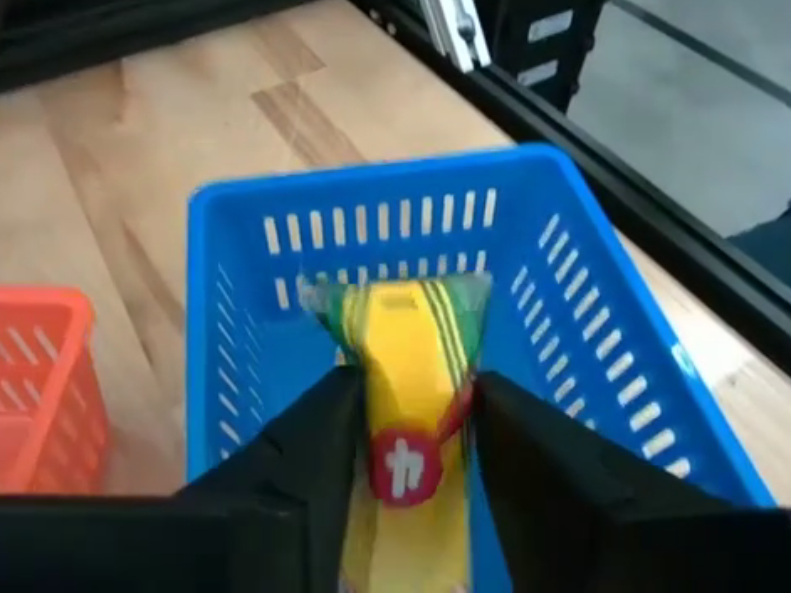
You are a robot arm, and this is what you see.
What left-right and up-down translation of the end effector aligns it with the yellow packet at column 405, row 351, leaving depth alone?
0.2 centimeters to the left and 1.4 centimeters up, then it's aligned.
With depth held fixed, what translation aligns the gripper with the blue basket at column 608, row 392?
5.5 centimeters to the right and 1.7 centimeters down should do it.
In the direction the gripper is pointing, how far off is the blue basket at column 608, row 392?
Close to 2.9 centimeters.
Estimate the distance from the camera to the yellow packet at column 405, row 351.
The yellow packet at column 405, row 351 sits about 9.4 centimeters away.
